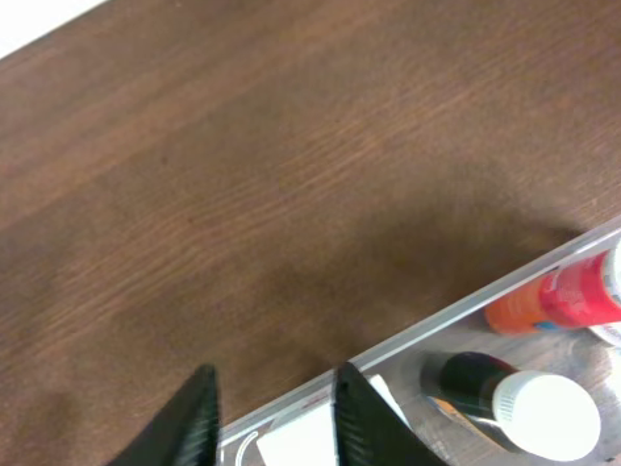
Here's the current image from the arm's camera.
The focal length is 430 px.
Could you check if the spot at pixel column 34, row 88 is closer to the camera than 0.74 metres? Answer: yep
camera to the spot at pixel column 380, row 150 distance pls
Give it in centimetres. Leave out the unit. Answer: 31.5
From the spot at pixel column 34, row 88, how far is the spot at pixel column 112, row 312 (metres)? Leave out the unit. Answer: 0.206
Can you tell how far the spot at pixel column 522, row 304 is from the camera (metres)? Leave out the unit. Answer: 0.221
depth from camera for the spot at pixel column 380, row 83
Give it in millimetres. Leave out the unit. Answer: 330
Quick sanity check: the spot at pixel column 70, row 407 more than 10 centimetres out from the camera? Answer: yep
